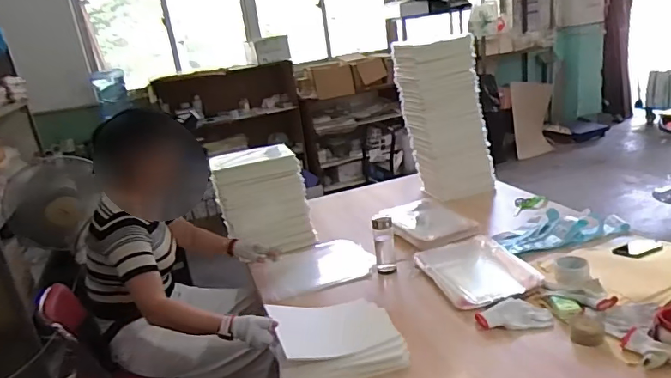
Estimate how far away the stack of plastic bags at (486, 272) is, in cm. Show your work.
Endpoints: (413, 256), (544, 279)
Actual size ≈ 37.4 cm
Apparent size = √((544 - 413)² + (279 - 256)²) = 133 px
Focal length ≈ 490 px
Distance = focal length × actual size / apparent size = 490 × 37.4 / 133 = 137.8 cm
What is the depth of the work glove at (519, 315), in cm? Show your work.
Endpoints: (474, 315), (552, 314)
Actual size ≈ 19.1 cm
Apparent size = √((552 - 474)² + (315 - 314)²) = 78 px
Distance = focal length × actual size / apparent size = 490 × 19.1 / 78 = 120.0 cm
